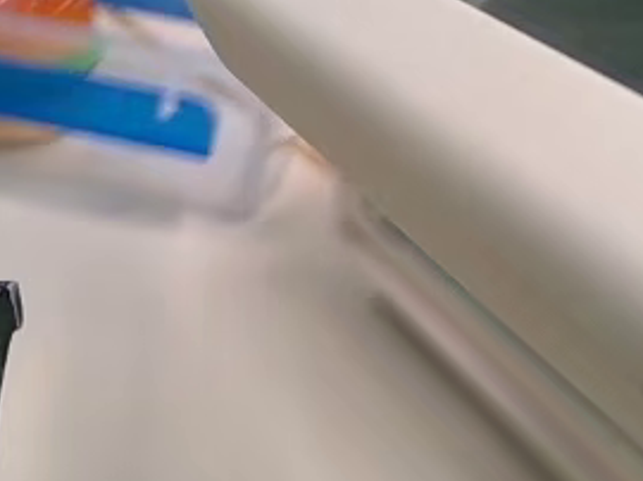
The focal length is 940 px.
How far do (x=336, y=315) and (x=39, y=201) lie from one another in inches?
5.21

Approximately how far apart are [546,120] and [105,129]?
0.870 ft

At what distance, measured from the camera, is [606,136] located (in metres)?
0.094

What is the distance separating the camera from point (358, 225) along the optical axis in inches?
12.85

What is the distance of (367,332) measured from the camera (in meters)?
0.310

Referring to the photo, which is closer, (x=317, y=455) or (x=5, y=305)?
(x=5, y=305)

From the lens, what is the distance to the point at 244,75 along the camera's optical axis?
14.0 centimetres

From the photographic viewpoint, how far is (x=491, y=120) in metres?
0.101

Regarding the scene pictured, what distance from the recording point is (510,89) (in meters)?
0.104

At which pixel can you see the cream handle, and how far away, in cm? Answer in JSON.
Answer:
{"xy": [510, 201], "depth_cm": 9.5}

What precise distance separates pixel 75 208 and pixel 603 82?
29.3cm

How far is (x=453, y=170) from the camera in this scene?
0.333 ft

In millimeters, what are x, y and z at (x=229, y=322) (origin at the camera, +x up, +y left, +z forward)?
(-27, 30, 309)

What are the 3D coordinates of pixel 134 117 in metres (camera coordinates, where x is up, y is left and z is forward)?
(0.045, 0.068, 0.341)

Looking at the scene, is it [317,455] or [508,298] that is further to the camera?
[317,455]

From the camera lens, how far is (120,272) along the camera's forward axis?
0.329m

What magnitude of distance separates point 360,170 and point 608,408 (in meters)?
0.045
